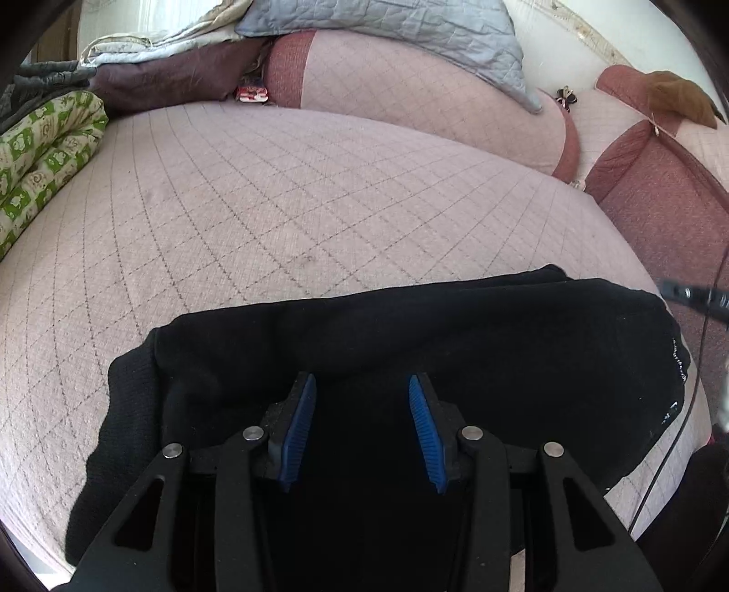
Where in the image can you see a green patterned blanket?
(41,150)

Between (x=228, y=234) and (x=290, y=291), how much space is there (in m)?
0.073

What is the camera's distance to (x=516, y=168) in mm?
458

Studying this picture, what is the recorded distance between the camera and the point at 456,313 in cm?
14.2

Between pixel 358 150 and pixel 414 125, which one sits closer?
pixel 358 150

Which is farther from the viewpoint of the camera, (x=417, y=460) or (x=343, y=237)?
(x=343, y=237)

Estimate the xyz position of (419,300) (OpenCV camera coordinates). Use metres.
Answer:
(0.029, -0.002, 0.143)

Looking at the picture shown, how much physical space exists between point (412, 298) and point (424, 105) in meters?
0.523

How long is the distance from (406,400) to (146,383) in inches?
4.74

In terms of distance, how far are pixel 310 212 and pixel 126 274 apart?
0.153m

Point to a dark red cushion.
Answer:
[674,200]

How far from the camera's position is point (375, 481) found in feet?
0.324

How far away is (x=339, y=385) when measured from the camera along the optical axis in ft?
0.405

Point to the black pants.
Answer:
(410, 332)

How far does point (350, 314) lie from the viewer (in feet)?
0.452

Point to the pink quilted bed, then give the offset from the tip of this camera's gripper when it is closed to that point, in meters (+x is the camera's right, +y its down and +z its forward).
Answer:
(283, 195), offset (-0.071, -0.131, 0.096)

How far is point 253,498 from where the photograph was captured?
0.049m

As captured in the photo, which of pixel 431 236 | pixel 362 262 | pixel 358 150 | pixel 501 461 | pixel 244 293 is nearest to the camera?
pixel 501 461

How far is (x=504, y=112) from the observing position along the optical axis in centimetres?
44.9

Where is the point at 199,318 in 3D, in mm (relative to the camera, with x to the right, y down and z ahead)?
(-73, 6, 110)

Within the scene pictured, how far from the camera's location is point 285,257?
0.183 meters
